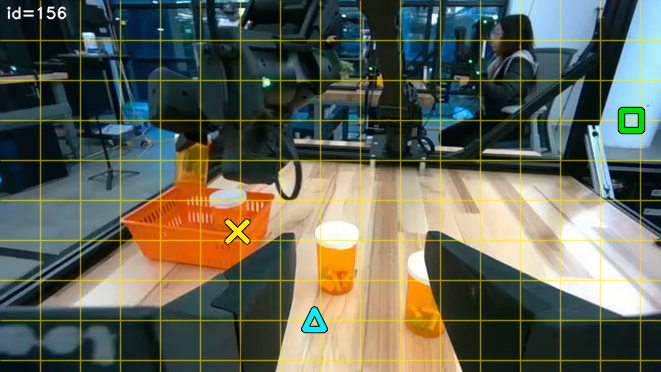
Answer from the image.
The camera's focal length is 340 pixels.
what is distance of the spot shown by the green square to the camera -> Approx. 3.169 meters
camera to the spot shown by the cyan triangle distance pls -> Approx. 0.320 meters
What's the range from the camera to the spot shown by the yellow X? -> Approx. 0.436 meters
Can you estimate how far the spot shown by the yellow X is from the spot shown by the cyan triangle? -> Approx. 0.173 meters
